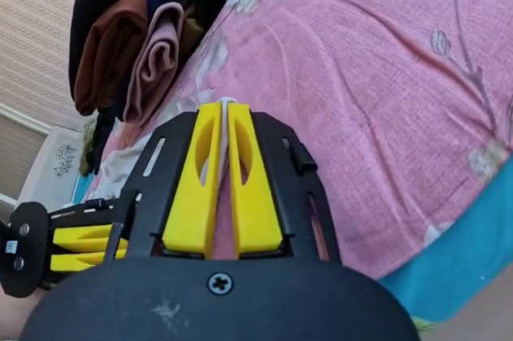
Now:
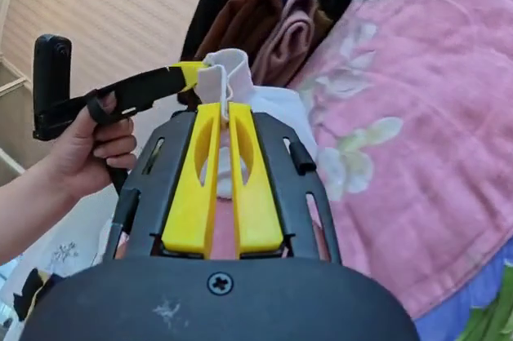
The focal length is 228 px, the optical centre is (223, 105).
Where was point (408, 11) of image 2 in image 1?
[253, 43]
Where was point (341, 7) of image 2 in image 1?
[212, 13]
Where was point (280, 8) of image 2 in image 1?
[146, 25]
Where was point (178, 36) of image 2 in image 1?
hidden
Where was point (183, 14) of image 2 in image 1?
out of view
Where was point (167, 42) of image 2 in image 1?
hidden
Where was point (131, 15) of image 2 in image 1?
out of view
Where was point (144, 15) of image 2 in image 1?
out of view
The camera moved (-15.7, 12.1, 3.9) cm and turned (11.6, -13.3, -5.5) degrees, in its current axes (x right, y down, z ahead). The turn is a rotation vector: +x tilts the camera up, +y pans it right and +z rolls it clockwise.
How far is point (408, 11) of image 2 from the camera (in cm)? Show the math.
In image 1: (253, 43)
Lens distortion: too large to triangulate
Estimated depth ≈ 25.0 cm
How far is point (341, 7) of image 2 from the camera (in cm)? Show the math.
In image 1: (212, 13)
Lens distortion: too large to triangulate
Estimated depth ≈ 43.5 cm
